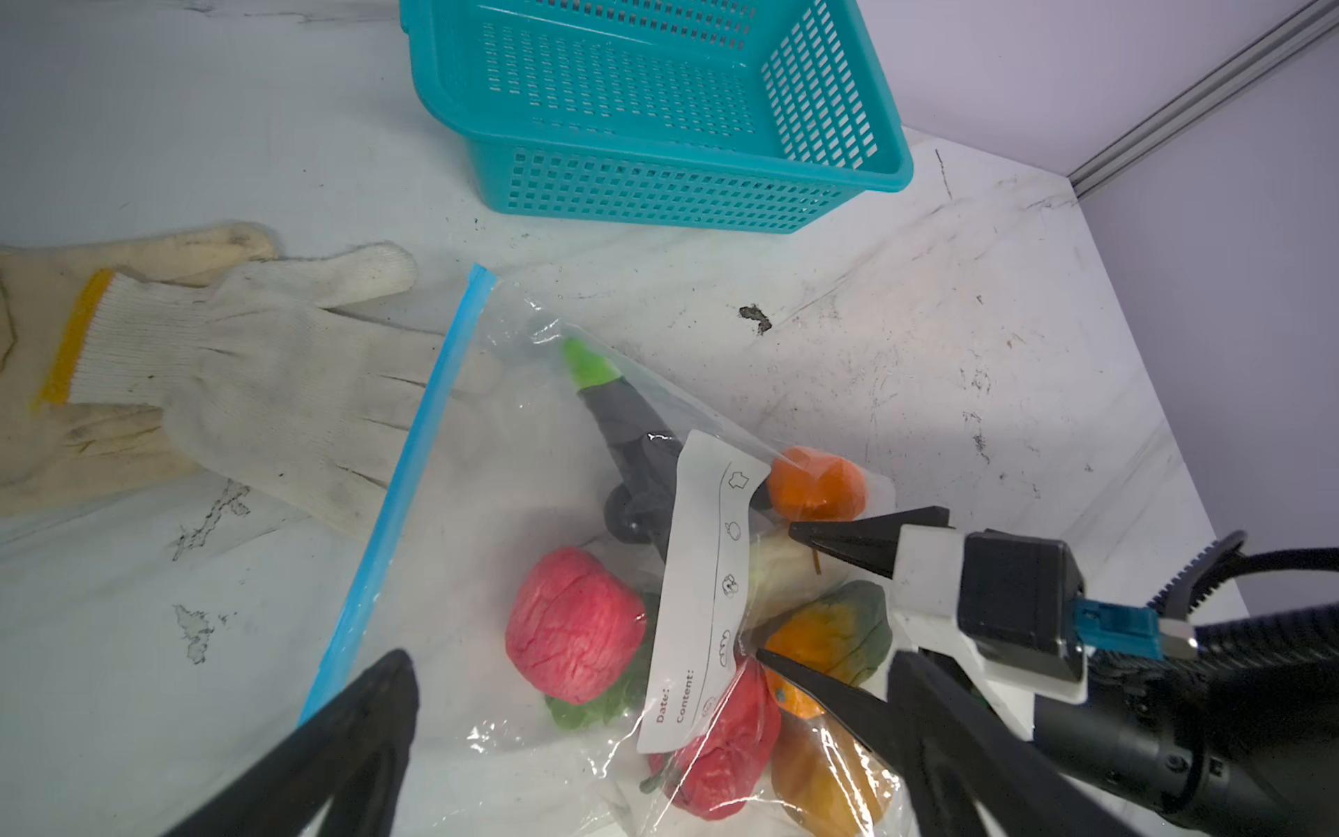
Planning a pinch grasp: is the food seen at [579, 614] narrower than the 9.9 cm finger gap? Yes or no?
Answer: Yes.
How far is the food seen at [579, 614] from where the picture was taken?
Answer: About 22.5 cm.
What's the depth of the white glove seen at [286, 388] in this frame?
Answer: About 25.7 cm.
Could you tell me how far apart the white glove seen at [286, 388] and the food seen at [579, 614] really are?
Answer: About 19.7 cm.
